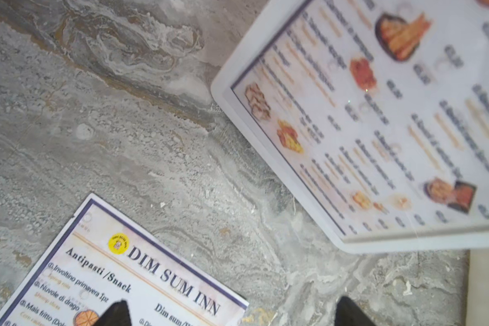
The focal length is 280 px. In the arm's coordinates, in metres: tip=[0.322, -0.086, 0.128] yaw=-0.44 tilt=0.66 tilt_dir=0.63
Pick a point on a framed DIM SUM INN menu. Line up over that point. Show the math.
Framed DIM SUM INN menu: pixel (425, 83)
Spot straight below the gripper: (177, 243)
Offset right in the picture ≈ 0.086 m
Offset up in the picture ≈ 0.080 m
Picture right, in the arm's axes = (cos(yaw), sin(yaw)) = (cos(-0.44), sin(-0.44)) = (0.905, -0.426)
Picture up, in the arm's axes = (-sin(yaw), cos(yaw)) = (0.426, 0.905)
Move = offset right × picture right + offset up × picture up = 0.086 × (0.905, -0.426) + 0.080 × (0.426, 0.905) = (0.112, 0.036) m
Target = tip + move = (0.322, -0.086) + (0.112, 0.036) = (0.434, -0.050) m
Length of the move = √(0.112² + 0.036²) = 0.118 m
Lined up already (within 0.02 m)? 0.118 ≥ 0.02, so no
